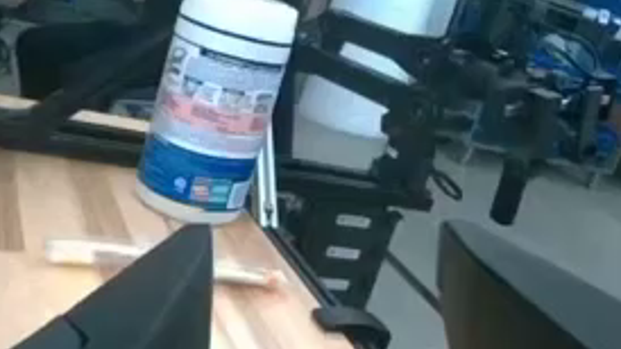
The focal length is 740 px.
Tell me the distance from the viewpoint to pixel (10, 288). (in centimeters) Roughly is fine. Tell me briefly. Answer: Roughly 48 centimeters.
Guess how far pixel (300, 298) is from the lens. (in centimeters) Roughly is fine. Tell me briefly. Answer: 61 centimeters from the camera.
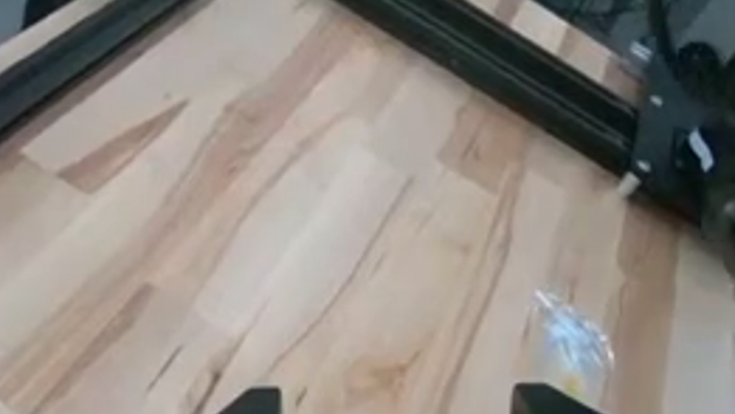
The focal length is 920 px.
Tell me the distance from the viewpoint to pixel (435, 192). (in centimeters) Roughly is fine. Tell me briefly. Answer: Roughly 55 centimeters.
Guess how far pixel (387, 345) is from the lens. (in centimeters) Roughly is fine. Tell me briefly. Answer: 45 centimeters from the camera.
